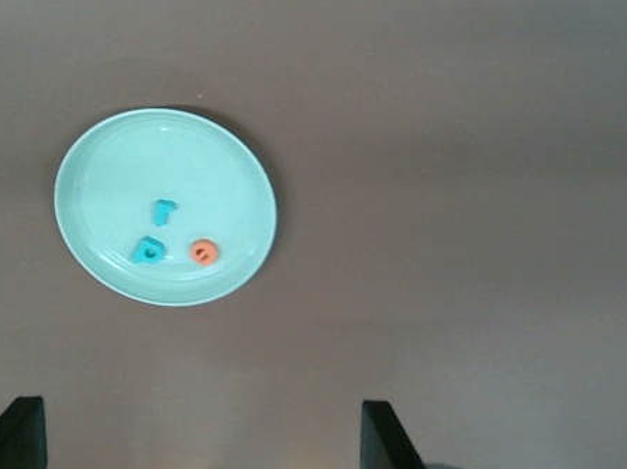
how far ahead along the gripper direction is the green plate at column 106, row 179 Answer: Close to 13.3 inches.
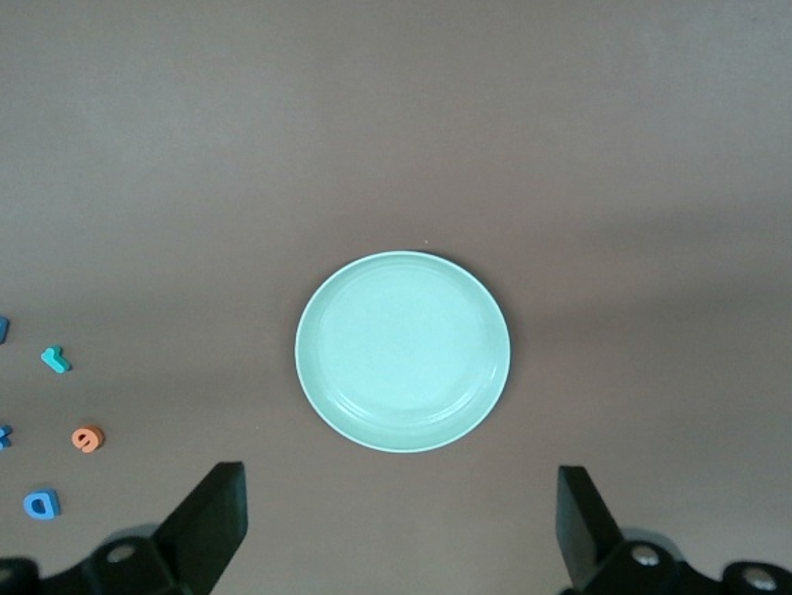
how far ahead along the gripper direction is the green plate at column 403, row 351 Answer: Close to 13.3 inches.
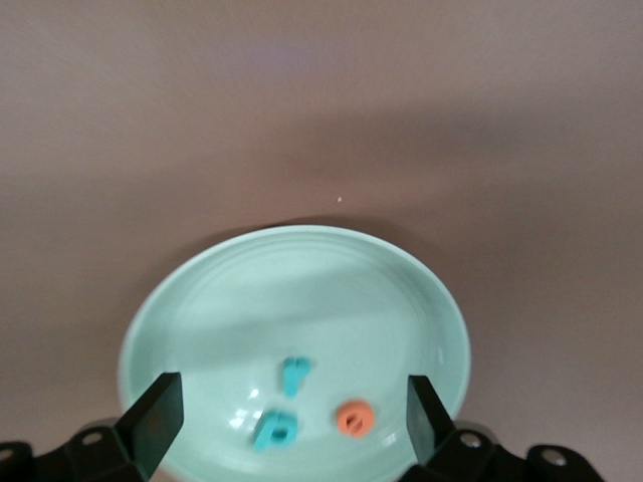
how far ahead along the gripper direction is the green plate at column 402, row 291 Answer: Close to 2.6 inches.
